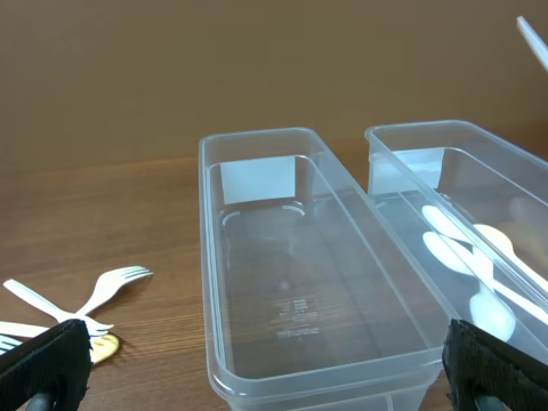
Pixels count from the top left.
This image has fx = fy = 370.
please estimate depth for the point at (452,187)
About 46.8 centimetres
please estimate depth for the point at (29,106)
About 52.6 centimetres
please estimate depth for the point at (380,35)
About 56.7 centimetres
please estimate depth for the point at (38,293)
About 34.8 centimetres
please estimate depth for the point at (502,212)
About 40.2 centimetres
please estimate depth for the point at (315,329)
About 30.7 centimetres
